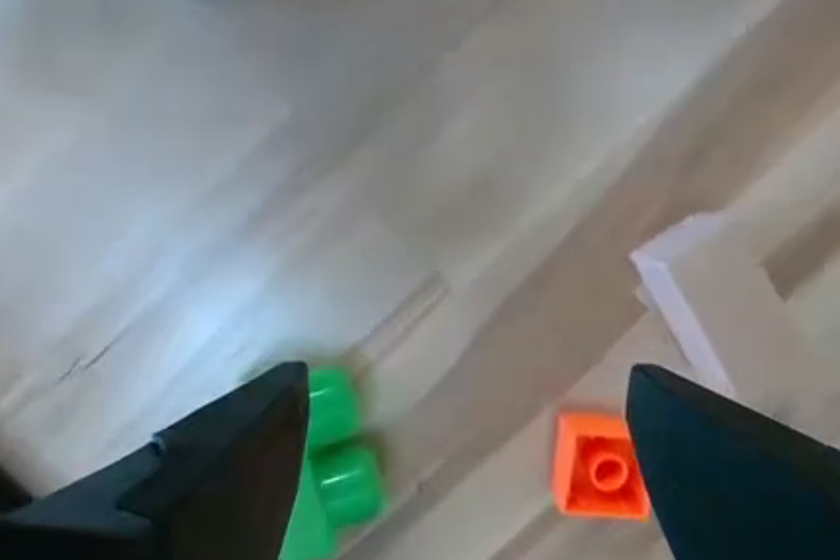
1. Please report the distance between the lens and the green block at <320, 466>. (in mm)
221mm
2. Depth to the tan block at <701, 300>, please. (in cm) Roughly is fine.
23cm
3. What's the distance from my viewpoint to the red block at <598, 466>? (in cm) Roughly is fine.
23cm
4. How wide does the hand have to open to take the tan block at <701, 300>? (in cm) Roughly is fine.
4cm
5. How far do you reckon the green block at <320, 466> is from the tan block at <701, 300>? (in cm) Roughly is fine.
15cm
